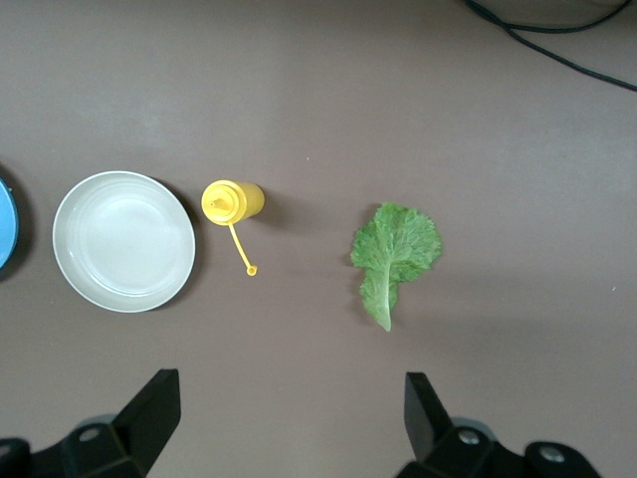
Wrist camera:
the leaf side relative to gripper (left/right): right
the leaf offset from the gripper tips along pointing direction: 14.6 inches
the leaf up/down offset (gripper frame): up 0.3 inches
